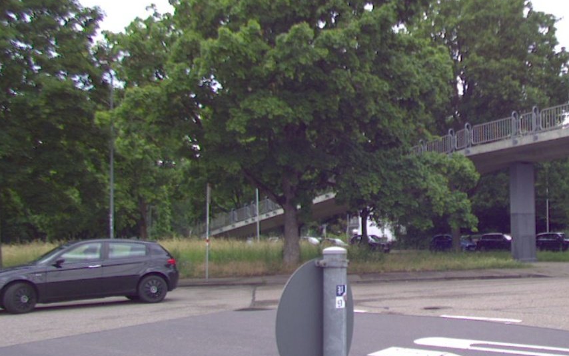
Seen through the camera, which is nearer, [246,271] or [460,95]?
[246,271]

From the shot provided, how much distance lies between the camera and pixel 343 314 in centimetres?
1187

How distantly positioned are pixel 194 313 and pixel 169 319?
3.01 feet

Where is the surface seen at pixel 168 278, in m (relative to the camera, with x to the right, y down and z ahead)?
(-2.50, 2.18, 15.38)

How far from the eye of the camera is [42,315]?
14066 millimetres

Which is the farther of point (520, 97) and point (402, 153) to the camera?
point (520, 97)

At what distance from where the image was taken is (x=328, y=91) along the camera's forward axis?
20.4m

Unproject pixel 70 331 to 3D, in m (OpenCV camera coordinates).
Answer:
(-3.32, 2.38, 11.23)

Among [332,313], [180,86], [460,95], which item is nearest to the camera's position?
[332,313]

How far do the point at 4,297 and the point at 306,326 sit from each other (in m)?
6.98

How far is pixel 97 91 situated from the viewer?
27.6m

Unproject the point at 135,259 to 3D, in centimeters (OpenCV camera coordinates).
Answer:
(-314, 175, 1526)

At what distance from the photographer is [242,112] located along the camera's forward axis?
20.1m

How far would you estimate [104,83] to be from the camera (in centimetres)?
2272

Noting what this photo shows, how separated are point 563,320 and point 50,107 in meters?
18.2

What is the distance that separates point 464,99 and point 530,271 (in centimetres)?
1519

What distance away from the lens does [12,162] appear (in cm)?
2517

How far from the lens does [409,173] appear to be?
23691 mm

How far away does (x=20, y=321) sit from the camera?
1313 centimetres

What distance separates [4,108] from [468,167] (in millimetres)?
16667

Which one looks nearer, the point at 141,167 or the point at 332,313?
the point at 332,313

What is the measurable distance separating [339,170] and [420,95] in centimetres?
631

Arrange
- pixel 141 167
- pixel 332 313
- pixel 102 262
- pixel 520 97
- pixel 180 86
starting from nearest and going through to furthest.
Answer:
pixel 332 313, pixel 102 262, pixel 180 86, pixel 520 97, pixel 141 167
